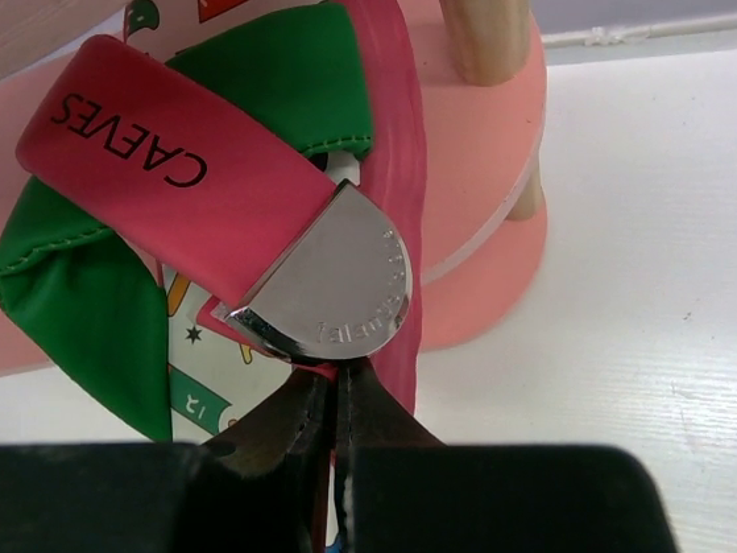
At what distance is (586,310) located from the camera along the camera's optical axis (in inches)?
14.19

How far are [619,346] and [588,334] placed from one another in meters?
0.020

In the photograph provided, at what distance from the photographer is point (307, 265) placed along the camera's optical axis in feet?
0.376

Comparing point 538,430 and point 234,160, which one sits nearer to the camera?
point 234,160

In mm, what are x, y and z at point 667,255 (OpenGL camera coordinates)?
(201, 14, -353)

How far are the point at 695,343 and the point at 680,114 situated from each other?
0.534 feet

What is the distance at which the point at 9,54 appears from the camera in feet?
0.213

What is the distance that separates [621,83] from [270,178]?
36.5 cm

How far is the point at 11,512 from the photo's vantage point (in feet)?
0.101

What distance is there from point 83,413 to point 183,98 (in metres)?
0.450

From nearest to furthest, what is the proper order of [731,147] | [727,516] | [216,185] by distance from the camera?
[216,185] < [727,516] < [731,147]

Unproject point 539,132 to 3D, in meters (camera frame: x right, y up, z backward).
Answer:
(0.065, 0.055, -0.200)

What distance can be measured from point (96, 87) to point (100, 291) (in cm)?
5.9

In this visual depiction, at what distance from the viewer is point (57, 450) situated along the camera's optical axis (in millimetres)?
34

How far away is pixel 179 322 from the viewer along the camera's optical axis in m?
0.168

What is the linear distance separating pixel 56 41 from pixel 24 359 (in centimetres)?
24.0

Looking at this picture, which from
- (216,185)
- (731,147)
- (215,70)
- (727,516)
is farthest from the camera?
(731,147)

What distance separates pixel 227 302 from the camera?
0.109 metres

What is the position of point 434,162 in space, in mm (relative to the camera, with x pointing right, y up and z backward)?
(26, 45, -207)

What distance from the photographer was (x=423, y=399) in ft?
1.247

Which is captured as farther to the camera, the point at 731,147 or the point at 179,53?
the point at 731,147

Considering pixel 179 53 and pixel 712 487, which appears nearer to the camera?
pixel 179 53

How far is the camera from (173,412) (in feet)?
0.559
